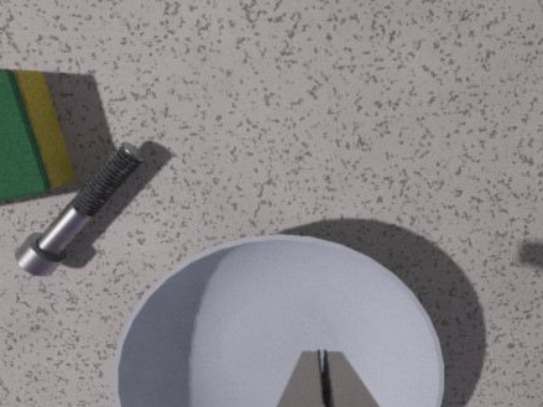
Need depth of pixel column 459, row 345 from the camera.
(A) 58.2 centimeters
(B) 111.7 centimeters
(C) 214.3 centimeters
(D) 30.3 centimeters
D
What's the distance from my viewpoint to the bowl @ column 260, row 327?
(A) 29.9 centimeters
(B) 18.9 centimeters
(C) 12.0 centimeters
A
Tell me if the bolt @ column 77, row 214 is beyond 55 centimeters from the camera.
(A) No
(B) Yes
A
